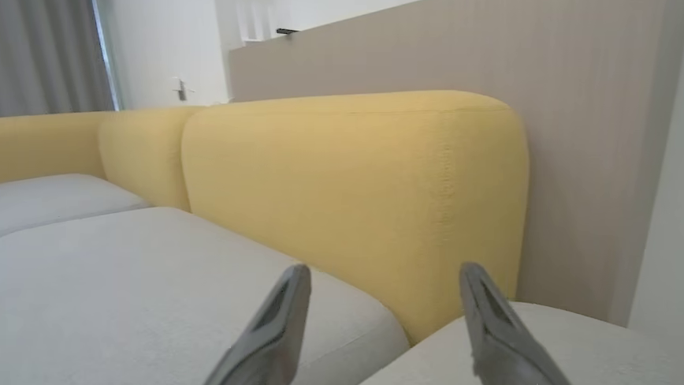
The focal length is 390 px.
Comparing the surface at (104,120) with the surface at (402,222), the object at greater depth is the surface at (104,120).
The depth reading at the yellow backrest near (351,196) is 73.7 centimeters.
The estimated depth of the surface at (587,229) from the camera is 71.1 centimeters.
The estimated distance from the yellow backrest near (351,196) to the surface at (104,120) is 205.5 centimeters.
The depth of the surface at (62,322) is 58.0 centimeters.
